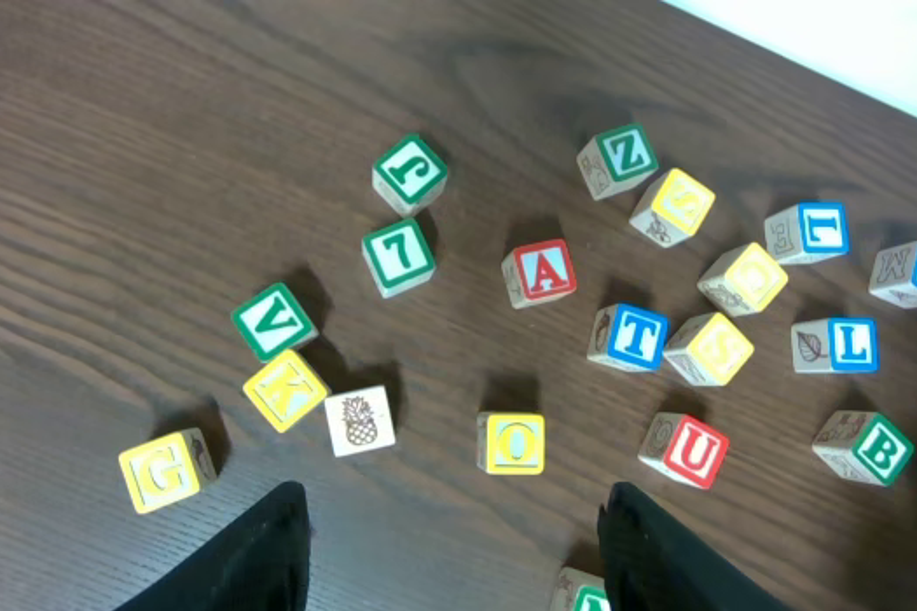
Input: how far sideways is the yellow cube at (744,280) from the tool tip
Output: Lining my fingers up with the yellow cube at (744,280) takes a sideways move of 16.5 cm to the right.
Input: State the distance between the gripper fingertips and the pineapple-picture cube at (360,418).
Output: The pineapple-picture cube at (360,418) lies roughly 19.0 cm from the fingertips.
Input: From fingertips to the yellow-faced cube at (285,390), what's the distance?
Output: The yellow-faced cube at (285,390) sits 19.8 cm from the gripper's fingertips.
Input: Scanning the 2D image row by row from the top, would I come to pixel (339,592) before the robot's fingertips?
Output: No.
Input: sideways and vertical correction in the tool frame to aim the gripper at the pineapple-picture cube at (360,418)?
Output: In the tool frame, pointing the fingers straight at the pineapple-picture cube at (360,418) calls for a shift of 4.4 cm to the left and 9.6 cm down.
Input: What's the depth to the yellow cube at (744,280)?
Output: By my estimate, the yellow cube at (744,280) is 31.7 cm from the camera.
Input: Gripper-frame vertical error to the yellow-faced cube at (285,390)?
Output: The gripper's vertical error to the yellow-faced cube at (285,390), expressed in its own frame, is 8.2 cm down.
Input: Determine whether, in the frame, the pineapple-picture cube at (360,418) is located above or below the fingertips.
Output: The pineapple-picture cube at (360,418) appears above the fingertips in the frame.
